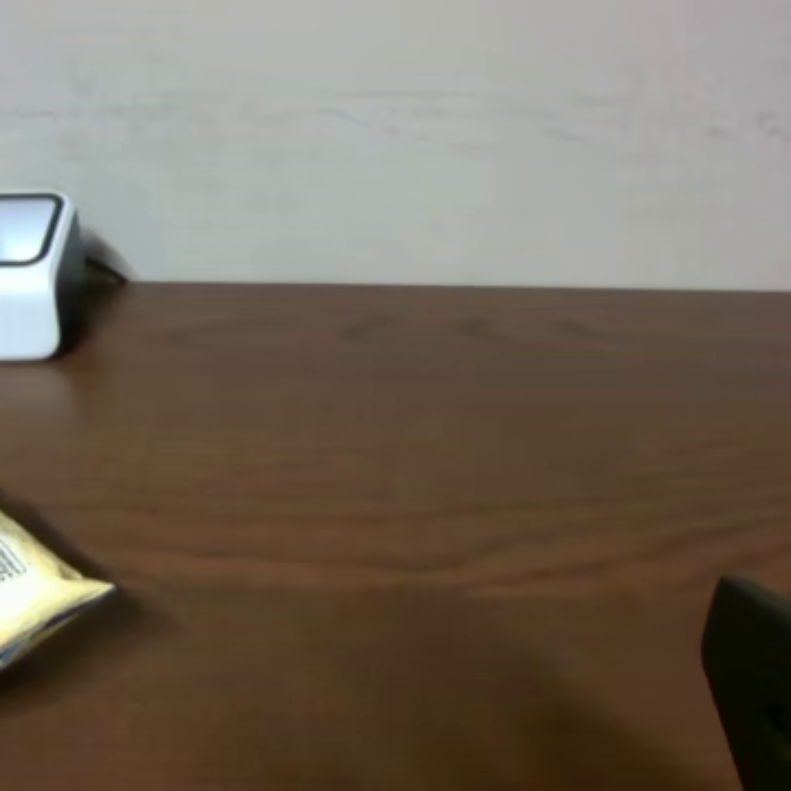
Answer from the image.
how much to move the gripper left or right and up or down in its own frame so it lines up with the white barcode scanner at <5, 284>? left 21.5 centimetres; down 5.8 centimetres
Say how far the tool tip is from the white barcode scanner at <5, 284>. 44.1 centimetres
